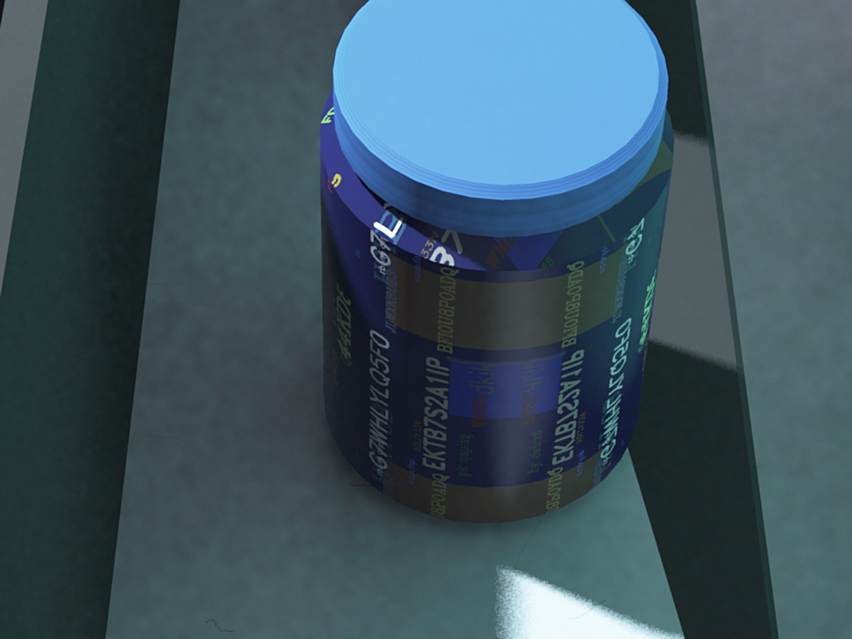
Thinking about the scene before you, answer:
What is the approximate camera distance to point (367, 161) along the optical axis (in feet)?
1.706

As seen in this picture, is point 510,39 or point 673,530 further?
point 673,530

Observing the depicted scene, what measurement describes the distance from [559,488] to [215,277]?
0.107 meters

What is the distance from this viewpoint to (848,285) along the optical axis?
1.662 m

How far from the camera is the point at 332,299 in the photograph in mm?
564

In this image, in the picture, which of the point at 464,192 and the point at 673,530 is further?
the point at 673,530

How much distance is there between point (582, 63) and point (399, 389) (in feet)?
0.267

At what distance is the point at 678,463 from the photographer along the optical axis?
61.0cm

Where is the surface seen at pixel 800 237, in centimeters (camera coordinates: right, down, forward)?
(23.7, -5.2, 168.6)

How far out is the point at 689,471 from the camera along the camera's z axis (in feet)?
1.997

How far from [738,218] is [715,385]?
108.2 cm

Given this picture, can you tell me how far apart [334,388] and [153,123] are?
0.094 meters

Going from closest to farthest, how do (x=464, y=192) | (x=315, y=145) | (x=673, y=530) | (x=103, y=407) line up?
1. (x=464, y=192)
2. (x=103, y=407)
3. (x=673, y=530)
4. (x=315, y=145)

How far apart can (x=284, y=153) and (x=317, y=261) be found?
37mm

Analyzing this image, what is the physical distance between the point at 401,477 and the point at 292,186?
10.5cm

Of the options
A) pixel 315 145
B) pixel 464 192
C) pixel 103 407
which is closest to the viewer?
pixel 464 192

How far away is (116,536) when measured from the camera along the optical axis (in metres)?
0.590

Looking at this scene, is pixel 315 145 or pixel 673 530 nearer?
pixel 673 530

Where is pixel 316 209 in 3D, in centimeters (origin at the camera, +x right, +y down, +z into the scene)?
(-2.7, -2.7, 65.4)

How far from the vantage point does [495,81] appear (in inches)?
20.72

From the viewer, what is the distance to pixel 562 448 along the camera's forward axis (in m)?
0.574

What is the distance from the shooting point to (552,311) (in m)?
0.534

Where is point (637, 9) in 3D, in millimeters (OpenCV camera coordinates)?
(56, -82, 702)
